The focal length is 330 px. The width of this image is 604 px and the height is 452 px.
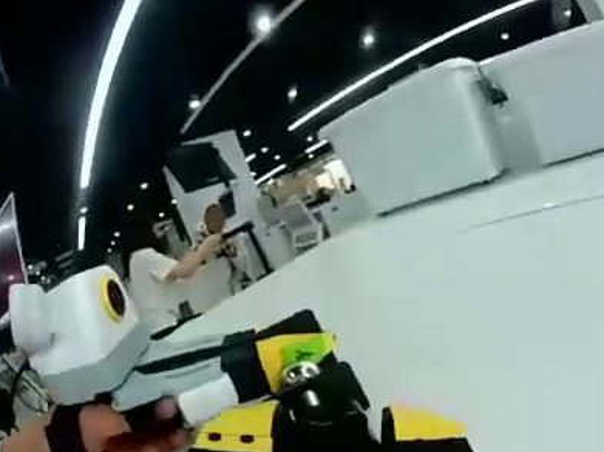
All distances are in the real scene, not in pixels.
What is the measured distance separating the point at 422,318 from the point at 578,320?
11.5cm

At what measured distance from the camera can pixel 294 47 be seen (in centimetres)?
374.7

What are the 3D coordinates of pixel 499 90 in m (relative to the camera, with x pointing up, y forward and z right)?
(0.299, 0.554, 0.408)

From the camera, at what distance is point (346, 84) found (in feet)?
15.113

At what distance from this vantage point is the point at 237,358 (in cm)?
16.4

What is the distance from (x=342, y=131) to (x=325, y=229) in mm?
2399

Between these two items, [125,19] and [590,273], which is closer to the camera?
[590,273]

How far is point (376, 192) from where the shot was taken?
827 millimetres

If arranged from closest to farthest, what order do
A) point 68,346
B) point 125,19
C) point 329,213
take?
1. point 68,346
2. point 125,19
3. point 329,213

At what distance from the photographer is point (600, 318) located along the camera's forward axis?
108 mm

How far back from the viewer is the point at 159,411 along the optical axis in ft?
0.462

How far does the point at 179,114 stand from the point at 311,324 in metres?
4.449

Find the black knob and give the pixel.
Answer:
(317, 409)

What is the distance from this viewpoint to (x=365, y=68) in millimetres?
4495

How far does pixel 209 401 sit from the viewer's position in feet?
0.475

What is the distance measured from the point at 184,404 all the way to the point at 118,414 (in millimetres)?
46

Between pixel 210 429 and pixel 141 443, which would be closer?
pixel 210 429

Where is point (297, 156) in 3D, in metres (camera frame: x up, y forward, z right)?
(1.083, 4.999, -0.081)
